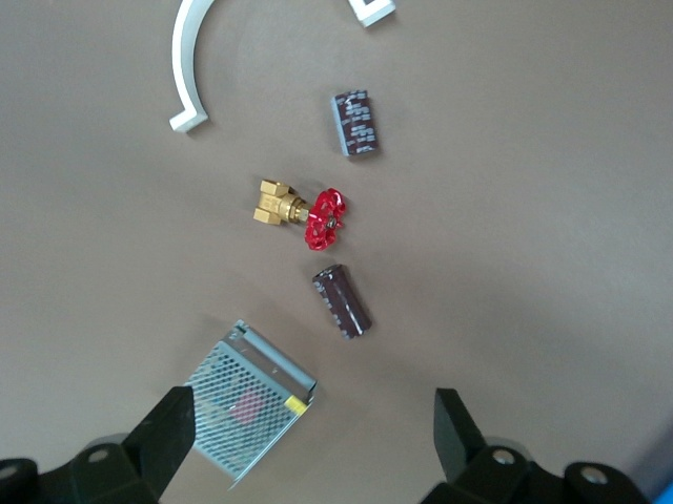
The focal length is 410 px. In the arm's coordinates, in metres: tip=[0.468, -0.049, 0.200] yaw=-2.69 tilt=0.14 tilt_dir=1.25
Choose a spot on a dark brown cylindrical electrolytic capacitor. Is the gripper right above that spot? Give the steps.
Dark brown cylindrical electrolytic capacitor: at (332, 284)
Where the gripper would land: (349, 287)
Gap right in the picture ≈ -0.013 m
Gap up in the picture ≈ 0.004 m
Picture right, in the arm's axes = (cos(yaw), sin(yaw)) = (cos(-2.69), sin(-2.69)) = (-0.900, -0.436)
Picture up, in the arm's axes = (-sin(yaw), cos(yaw)) = (0.436, -0.900)
Move = gap right · picture right + gap up · picture up = -0.013 · (-0.900, -0.436) + 0.004 · (0.436, -0.900) = (0.013, 0.002) m
Goal = tip + move = (0.468, -0.049) + (0.013, 0.002) = (0.481, -0.047) m
Distance to move = √(0.013² + 0.002²) = 0.013 m
Lined up (within 0.02 m)? 0.013 < 0.02, so yes
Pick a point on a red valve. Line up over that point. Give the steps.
Red valve: at (323, 223)
Where the gripper would land: (349, 287)
Gap right in the picture ≈ -0.017 m
Gap up in the picture ≈ 0.058 m
Picture right, in the arm's axes = (cos(yaw), sin(yaw)) = (cos(-2.69), sin(-2.69)) = (-0.900, -0.436)
Picture up, in the arm's axes = (-sin(yaw), cos(yaw)) = (0.436, -0.900)
Move = gap right · picture right + gap up · picture up = -0.017 · (-0.900, -0.436) + 0.058 · (0.436, -0.900) = (0.041, -0.045) m
Goal = tip + move = (0.468, -0.049) + (0.041, -0.045) = (0.509, -0.094) m
Distance to move = √(0.041² + (-0.045)²) = 0.061 m
Already lined up (within 0.02 m)? 0.061 ≥ 0.02, so no
